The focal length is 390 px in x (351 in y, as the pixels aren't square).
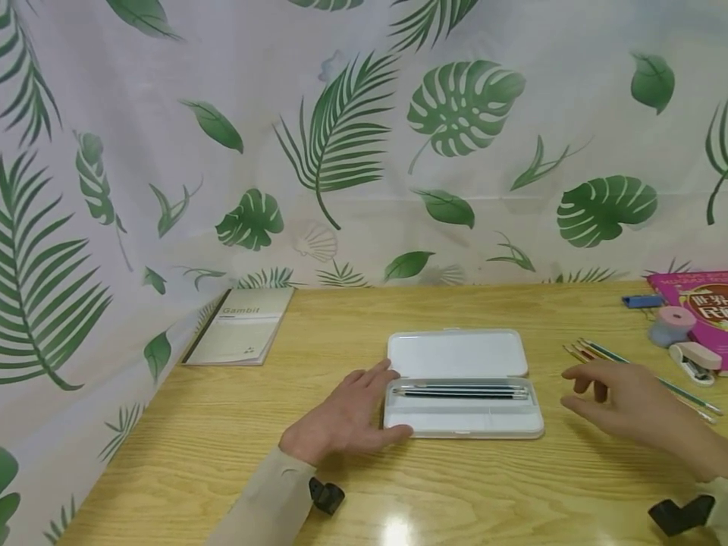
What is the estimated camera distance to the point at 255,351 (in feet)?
2.18

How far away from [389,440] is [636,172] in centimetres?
52.9

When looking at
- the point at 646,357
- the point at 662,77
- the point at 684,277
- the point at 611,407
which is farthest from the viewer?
the point at 684,277

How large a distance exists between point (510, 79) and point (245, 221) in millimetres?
479

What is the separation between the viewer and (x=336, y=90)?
514mm

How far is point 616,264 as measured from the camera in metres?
0.68

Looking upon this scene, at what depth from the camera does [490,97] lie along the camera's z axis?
0.50m

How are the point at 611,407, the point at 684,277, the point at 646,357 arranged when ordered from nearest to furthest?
the point at 611,407, the point at 646,357, the point at 684,277

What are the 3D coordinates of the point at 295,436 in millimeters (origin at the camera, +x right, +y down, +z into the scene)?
(-75, 199, 435)

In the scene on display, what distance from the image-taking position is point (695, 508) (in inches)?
13.38

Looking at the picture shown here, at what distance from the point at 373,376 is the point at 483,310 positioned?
0.26 metres

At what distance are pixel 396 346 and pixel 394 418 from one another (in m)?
0.12

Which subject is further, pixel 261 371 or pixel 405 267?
pixel 405 267

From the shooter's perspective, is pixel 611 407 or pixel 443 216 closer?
pixel 611 407

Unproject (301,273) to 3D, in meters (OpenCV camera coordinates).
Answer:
(-0.123, 0.000, 0.777)

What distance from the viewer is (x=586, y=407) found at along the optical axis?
43.2cm

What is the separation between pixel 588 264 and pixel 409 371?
389 mm

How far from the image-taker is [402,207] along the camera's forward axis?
24.82 inches

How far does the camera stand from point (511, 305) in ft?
2.25

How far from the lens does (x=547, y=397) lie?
1.682ft

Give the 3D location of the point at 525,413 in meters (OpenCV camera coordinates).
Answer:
(0.208, 0.200, 0.496)

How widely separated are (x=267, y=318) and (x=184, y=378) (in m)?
0.17
